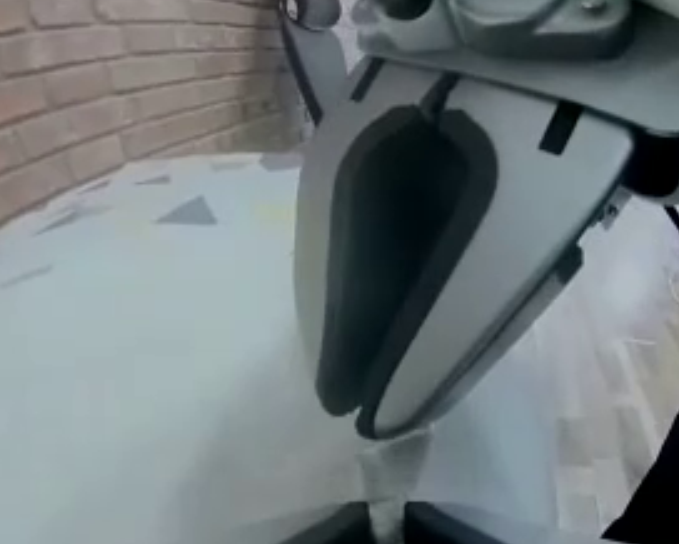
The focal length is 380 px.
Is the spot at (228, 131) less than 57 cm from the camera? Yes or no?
No
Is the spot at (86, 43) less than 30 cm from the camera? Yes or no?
No
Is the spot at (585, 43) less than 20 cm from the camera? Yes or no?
Yes
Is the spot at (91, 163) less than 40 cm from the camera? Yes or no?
No
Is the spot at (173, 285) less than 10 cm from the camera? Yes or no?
No
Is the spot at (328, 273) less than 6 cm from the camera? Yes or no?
No
